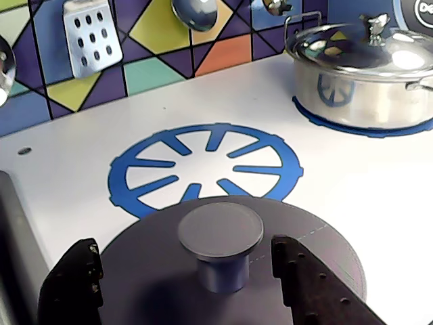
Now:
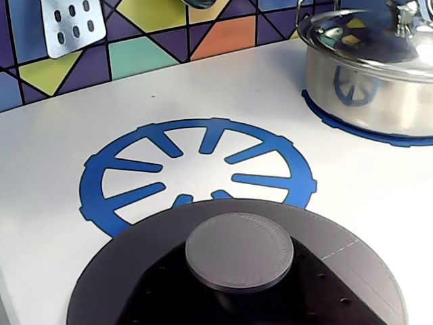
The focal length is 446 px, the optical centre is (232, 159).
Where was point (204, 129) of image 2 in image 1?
[209, 132]
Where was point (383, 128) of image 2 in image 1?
[361, 124]
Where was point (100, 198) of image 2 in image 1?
[125, 189]
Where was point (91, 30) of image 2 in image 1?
[109, 53]
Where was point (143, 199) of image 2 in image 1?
[161, 188]
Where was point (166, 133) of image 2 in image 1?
[177, 136]
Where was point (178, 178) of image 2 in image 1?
[188, 171]
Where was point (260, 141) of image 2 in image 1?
[256, 139]
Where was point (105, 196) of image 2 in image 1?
[130, 188]
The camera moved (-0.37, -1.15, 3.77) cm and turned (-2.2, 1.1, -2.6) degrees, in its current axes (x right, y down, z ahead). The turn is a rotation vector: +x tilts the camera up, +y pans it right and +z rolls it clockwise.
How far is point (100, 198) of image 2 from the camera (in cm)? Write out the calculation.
Match in image 1: (125, 189)
Lens distortion: small
Corrected for the turn = (125, 189) rotated by (2.2, -1.1, 2.6) degrees = (115, 167)
Disparity in y = 167 - 198 = -31 px
Pixels from centre = 167 - 159 = 8 px
Depth = (focal length * move down - pixels from centre * move ahead) / disparity = (446 * (-1.15) - 8 * 3.77) / (-31) = (-512.9 - 30.16) / (-31) = -543.06 / (-31) = 17.5 cm
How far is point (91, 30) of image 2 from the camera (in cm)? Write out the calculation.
Match in image 1: (109, 53)
Lens distortion: too large to triangulate
Depth by eye: about 23.1 cm
